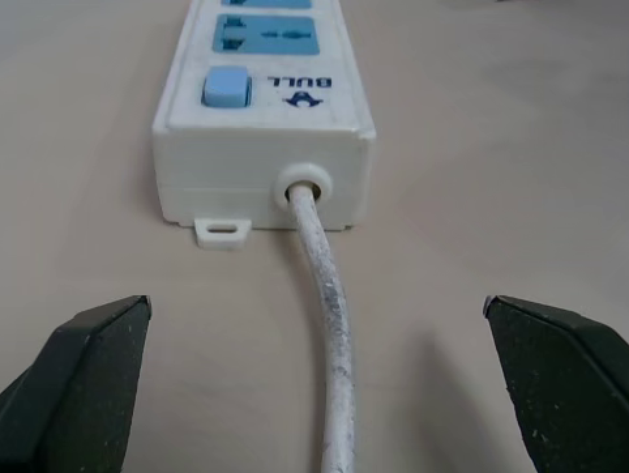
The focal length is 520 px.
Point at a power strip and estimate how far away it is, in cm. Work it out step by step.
Position in the image: (262, 111)
Endpoints: (159, 104), (367, 104)
Apparent size = 367 - 159 = 208 px
Real size: about 5.2 cm
Distance from the camera = focal length * real size / apparent size = 520 * 5.2 / 208 = 13.0 cm
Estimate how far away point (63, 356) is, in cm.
7.0
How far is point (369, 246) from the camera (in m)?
0.142
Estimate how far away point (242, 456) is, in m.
0.100
